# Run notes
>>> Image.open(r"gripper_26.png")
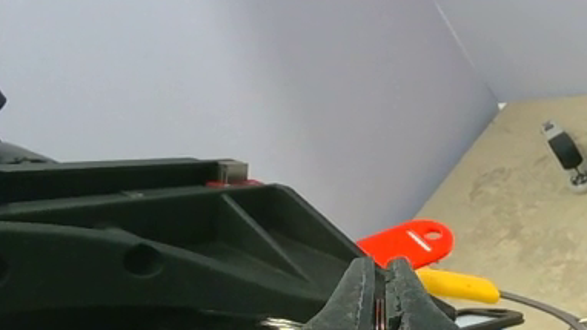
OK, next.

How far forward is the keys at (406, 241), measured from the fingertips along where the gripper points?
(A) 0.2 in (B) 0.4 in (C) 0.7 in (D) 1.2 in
D
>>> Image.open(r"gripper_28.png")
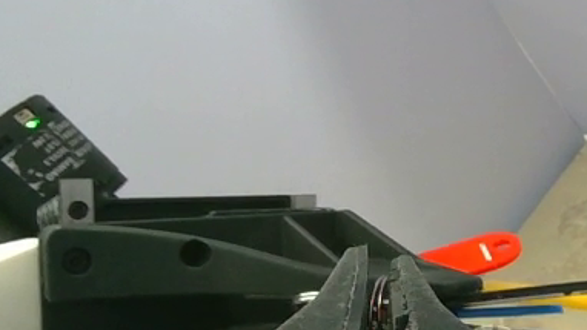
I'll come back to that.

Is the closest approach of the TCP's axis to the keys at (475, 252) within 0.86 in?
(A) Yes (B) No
B
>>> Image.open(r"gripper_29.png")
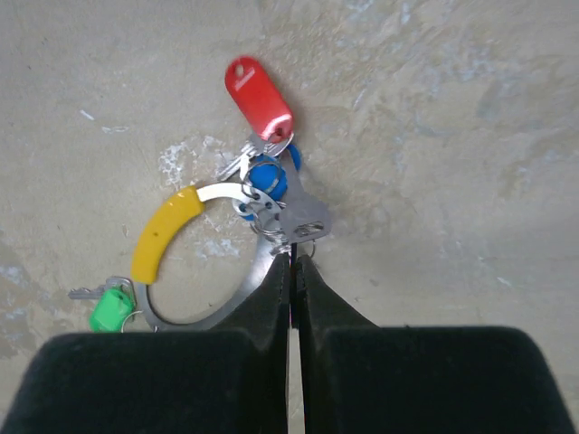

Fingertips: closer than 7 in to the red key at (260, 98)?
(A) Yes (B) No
A
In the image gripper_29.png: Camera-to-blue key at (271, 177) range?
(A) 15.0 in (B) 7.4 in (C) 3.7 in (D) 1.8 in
B
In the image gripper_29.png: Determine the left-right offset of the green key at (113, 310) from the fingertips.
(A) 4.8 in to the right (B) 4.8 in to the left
B
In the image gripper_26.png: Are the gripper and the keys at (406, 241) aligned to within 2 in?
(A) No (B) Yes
B
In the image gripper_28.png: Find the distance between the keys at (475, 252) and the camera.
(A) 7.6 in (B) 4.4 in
A
